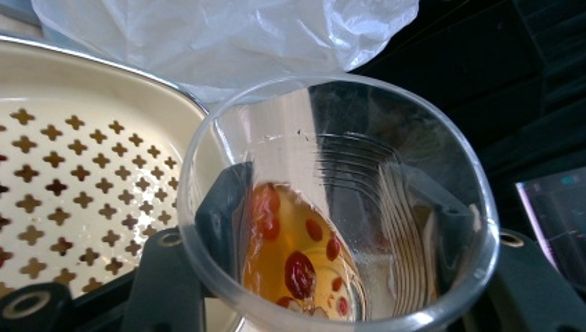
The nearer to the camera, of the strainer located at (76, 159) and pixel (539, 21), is the strainer located at (76, 159).
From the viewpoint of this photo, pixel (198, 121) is 17 centimeters away.
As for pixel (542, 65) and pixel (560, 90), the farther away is pixel (560, 90).
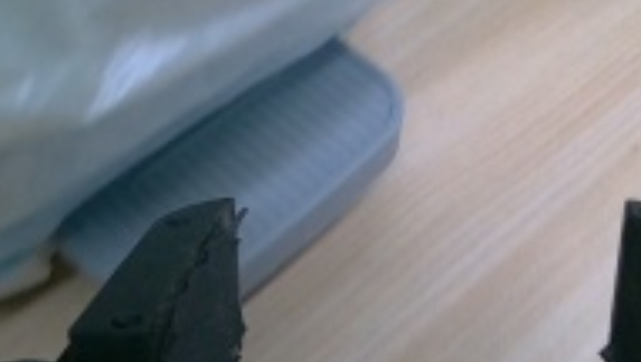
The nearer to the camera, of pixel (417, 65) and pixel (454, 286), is pixel (454, 286).
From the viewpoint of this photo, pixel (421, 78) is 19 centimeters away.
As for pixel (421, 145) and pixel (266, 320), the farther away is pixel (421, 145).
